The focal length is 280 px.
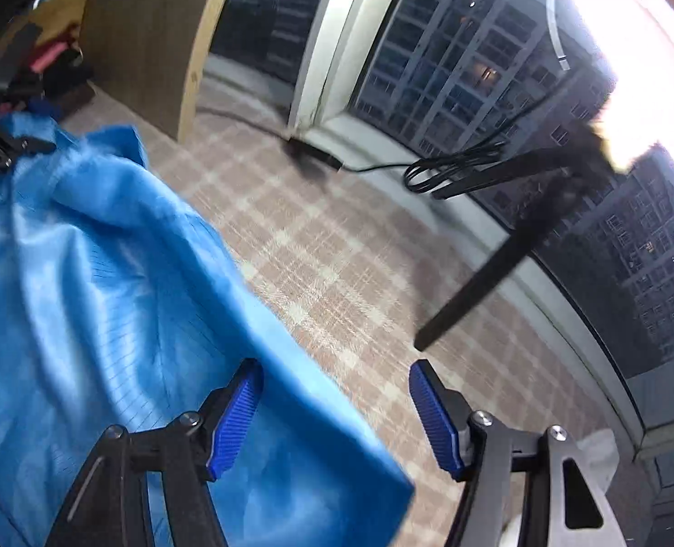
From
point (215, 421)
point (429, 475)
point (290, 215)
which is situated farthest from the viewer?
point (290, 215)

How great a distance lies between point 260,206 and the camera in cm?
26.2

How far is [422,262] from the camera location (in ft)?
0.92

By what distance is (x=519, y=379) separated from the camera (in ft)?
0.80

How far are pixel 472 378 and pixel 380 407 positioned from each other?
10.1 cm

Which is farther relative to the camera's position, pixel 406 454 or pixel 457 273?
pixel 457 273

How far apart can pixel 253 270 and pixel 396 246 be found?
14.3cm

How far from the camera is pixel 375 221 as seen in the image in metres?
0.29

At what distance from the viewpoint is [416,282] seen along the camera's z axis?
26.6 centimetres

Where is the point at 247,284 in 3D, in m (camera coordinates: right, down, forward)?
(-0.073, 0.008, 0.221)

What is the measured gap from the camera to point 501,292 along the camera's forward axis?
291 mm

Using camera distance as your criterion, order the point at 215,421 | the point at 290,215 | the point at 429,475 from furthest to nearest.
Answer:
the point at 290,215
the point at 429,475
the point at 215,421

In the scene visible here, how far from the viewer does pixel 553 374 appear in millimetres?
260

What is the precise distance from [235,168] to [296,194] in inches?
3.07

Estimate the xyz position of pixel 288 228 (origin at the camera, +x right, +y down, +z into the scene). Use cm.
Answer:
(-4.5, -4.2, 25.8)

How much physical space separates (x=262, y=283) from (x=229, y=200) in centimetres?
9.9

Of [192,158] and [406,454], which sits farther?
[192,158]

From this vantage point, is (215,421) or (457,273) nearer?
(215,421)

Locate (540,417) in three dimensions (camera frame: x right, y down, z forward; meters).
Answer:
(0.234, 0.160, 0.227)

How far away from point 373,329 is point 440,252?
0.13m

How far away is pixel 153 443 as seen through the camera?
2.34 inches

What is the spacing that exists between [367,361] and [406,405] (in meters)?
0.05

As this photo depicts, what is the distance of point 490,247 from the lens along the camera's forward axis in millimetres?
321
